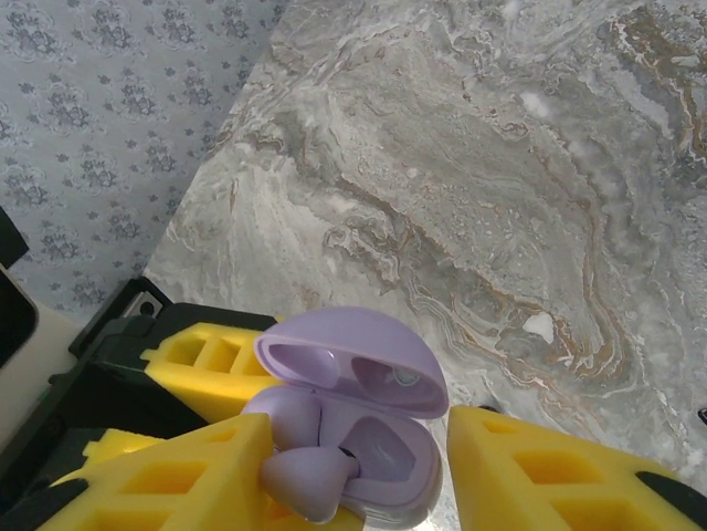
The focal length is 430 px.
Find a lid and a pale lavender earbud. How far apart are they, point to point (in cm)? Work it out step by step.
Lid: at (355, 353), depth ≈ 9.2 cm
Pale lavender earbud: at (305, 480), depth ≈ 8.2 cm
Difference in the image plane ≈ 2.4 cm
Depth difference = 9.2 - 8.2 = 1.0 cm
Straight-line distance = sqrt(difference in the image plane^2 + depth difference^2) = sqrt(2.4^2 + 1.0^2) = 2.6 cm
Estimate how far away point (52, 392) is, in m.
0.12
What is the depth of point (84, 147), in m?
0.57
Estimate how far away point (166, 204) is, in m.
0.68
